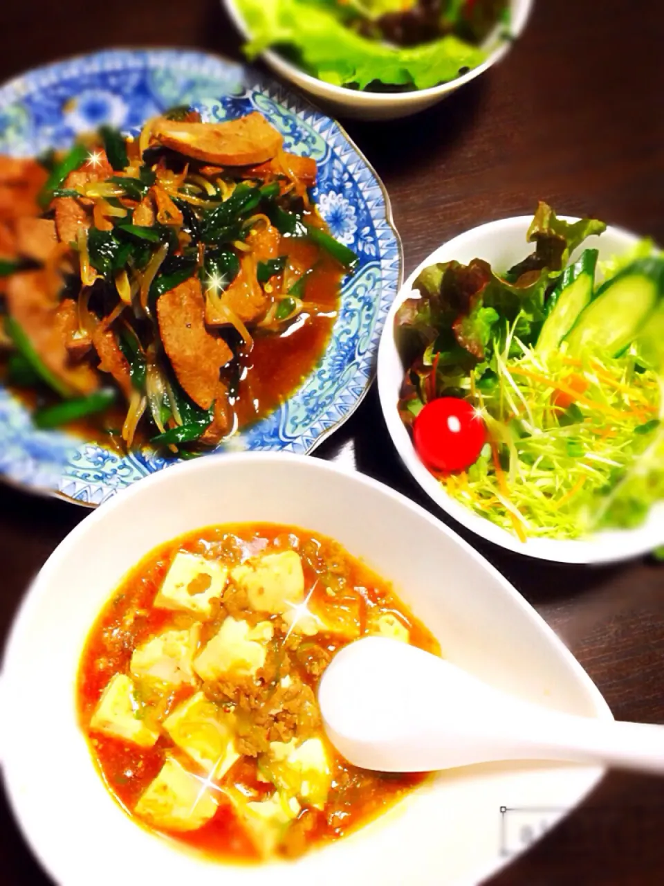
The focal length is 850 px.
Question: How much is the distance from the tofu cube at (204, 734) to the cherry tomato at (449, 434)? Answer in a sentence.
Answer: The real-world distance between the tofu cube at (204, 734) and the cherry tomato at (449, 434) is approximately 13.4 cm.

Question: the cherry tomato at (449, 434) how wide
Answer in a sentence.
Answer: The physical width of the cherry tomato at (449, 434) comes out to 2.6 cm.

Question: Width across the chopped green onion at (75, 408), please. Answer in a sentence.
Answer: The chopped green onion at (75, 408) has a width of 0.8 cm.

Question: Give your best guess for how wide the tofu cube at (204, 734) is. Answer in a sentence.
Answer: Measured across, the tofu cube at (204, 734) comes to 2.2 cm.

